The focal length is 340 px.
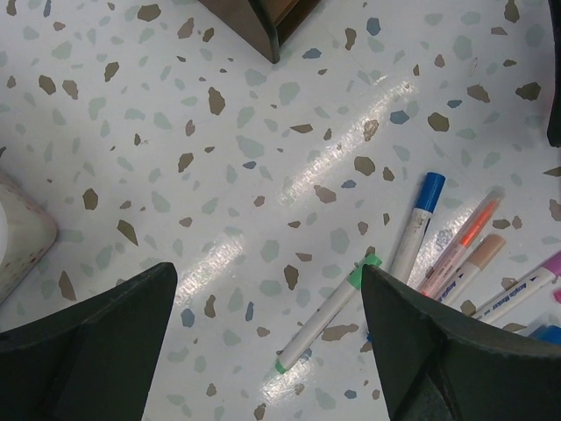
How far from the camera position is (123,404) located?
0.325 ft

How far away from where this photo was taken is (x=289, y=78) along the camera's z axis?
292 mm

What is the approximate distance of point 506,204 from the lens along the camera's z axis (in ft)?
0.91

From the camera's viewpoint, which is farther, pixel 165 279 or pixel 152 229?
pixel 152 229

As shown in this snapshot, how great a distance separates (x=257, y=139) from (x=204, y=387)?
0.21 metres

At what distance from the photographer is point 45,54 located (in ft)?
1.00

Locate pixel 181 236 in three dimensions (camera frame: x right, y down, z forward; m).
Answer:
(-0.090, 0.020, 0.293)

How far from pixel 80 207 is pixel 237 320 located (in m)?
0.17

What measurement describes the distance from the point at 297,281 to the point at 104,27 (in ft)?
0.93

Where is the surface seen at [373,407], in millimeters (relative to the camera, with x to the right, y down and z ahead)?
(72, 159, 278)

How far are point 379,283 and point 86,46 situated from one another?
1.086ft

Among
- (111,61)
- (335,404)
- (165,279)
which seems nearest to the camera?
(165,279)

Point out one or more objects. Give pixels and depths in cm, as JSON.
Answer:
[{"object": "green-tipped white pen", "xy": [326, 314], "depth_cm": 27.9}, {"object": "blue-capped pen", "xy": [419, 224], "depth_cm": 26.7}, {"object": "orange pen", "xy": [465, 241], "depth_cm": 27.1}]

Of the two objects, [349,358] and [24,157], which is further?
[24,157]

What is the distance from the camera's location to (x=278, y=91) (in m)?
0.29

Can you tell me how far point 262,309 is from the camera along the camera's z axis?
0.29m

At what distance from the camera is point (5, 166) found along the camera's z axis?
1.003 ft

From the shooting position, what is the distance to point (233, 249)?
0.952ft
